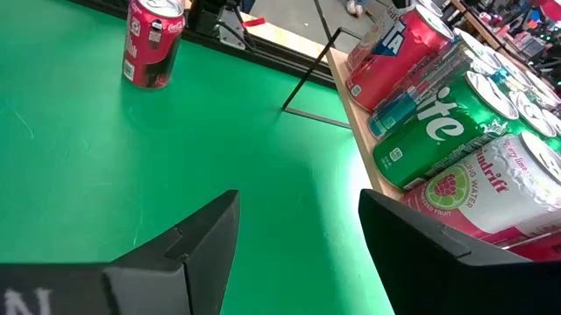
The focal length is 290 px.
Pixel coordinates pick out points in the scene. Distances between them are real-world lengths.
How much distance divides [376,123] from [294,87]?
282mm

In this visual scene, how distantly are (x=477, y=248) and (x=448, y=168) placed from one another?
8.67 inches

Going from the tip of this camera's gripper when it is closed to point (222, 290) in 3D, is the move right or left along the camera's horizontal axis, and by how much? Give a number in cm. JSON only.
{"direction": "left", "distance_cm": 2.7}

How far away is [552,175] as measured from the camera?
0.640 feet

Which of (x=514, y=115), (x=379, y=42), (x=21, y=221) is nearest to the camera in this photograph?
(x=514, y=115)

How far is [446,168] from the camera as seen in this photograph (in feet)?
0.865

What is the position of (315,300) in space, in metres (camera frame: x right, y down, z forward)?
(0.045, 0.181, 0.351)

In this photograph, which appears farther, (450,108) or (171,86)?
(171,86)

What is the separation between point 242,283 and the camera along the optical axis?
1.053 feet

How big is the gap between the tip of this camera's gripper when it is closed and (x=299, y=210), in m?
0.318

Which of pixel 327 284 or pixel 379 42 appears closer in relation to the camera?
pixel 379 42

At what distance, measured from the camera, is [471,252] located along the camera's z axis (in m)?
0.061

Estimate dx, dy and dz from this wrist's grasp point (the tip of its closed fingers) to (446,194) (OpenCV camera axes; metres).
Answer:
(0.134, 0.016, 0.135)

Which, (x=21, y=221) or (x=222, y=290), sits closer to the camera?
(x=222, y=290)

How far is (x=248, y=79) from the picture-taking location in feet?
1.767

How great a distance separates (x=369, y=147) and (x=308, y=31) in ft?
8.800

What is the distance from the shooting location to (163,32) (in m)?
0.340

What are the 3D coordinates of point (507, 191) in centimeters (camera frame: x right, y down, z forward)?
(16.9, 2.7, 20.8)

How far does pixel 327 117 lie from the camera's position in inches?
23.24

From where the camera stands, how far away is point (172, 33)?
1.140ft

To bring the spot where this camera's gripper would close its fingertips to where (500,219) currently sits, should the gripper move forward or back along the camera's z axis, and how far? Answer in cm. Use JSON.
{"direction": "forward", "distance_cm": 10.9}

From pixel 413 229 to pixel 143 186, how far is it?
0.322 metres

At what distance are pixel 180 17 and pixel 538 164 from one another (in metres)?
0.380

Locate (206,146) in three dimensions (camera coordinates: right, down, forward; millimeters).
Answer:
(-103, -12, 405)

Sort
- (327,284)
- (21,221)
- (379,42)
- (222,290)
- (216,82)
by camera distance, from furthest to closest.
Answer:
(216,82) > (327,284) > (379,42) > (21,221) > (222,290)

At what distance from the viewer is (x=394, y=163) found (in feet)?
0.939

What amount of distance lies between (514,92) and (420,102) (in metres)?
0.084
